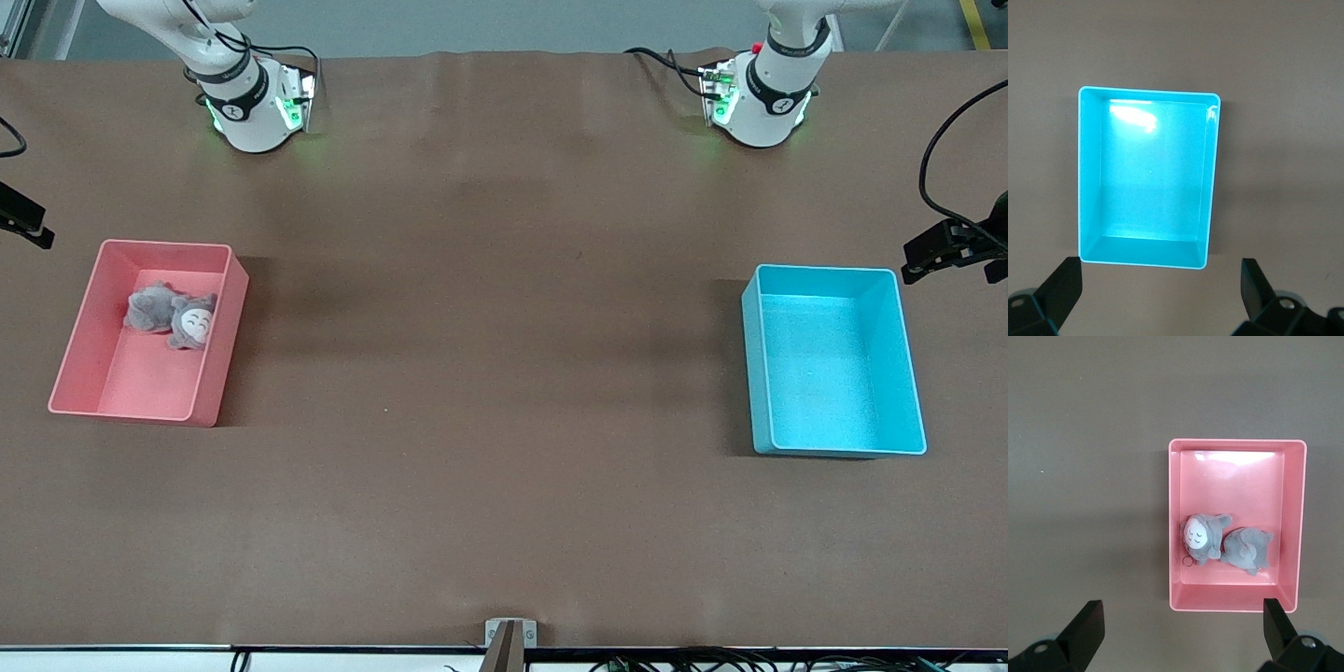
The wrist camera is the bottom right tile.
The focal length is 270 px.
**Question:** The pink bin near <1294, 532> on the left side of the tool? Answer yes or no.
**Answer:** No

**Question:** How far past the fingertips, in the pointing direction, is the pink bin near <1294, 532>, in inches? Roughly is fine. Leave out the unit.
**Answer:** 14

